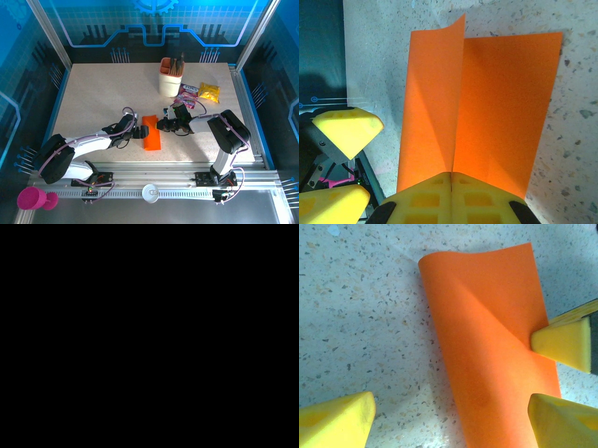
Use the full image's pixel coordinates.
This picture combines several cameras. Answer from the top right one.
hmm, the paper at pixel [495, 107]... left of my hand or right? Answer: right
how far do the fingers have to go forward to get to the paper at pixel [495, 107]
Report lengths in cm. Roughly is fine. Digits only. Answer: 2
